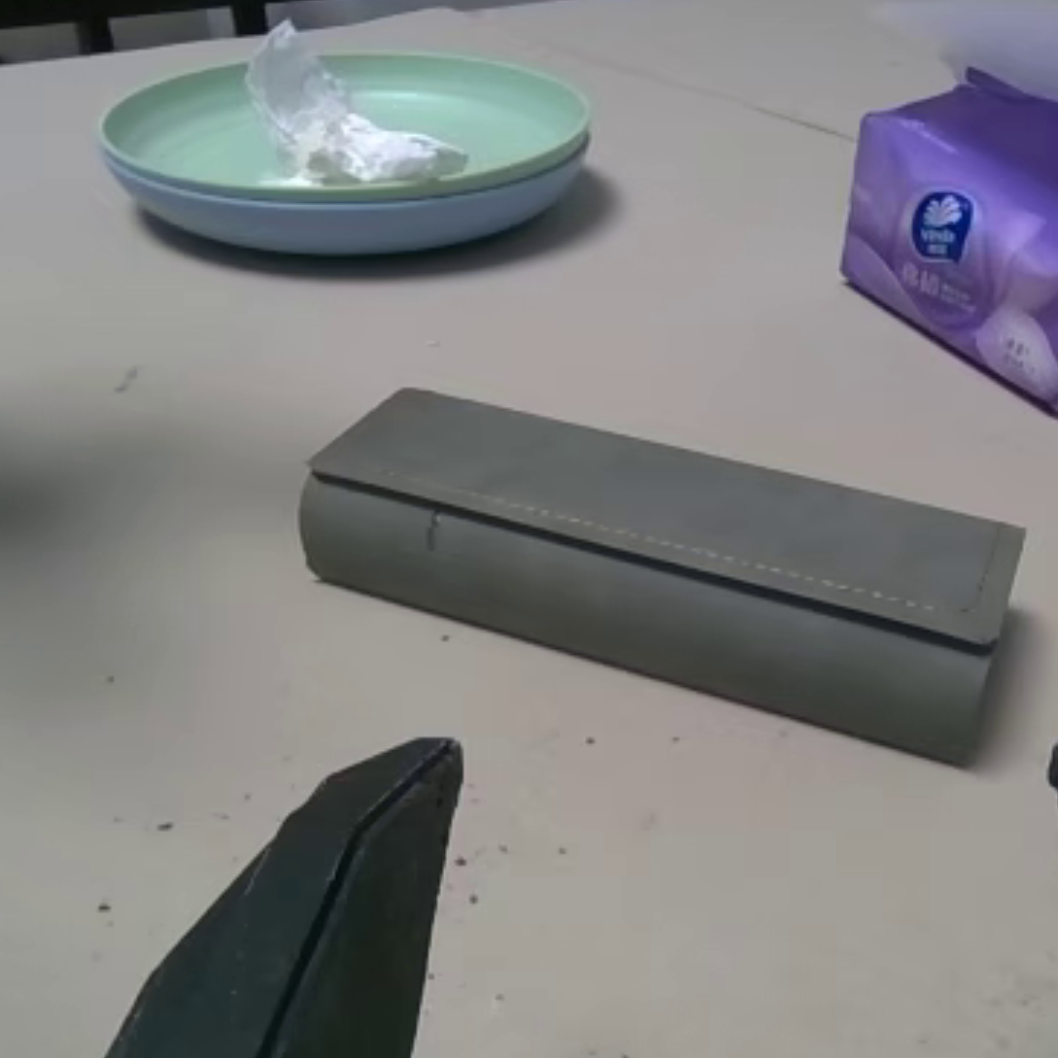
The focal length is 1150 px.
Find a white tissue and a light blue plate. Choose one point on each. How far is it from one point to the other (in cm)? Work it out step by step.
White tissue: at (330, 144), depth ≈ 39.1 cm
Light blue plate: at (284, 225), depth ≈ 38.6 cm
Gap in the image plane ≈ 3.4 cm
Depth gap = 39.1 − 38.6 = 0.5 cm
Total distance = √(gap in the image plane² + depth gap²) = √(3.4² + 0.5²) = 3.4 cm
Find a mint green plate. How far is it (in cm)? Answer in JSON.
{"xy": [187, 129], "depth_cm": 47.1}
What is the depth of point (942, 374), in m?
0.357
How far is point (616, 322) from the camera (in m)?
0.374
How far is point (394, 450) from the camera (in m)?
0.252
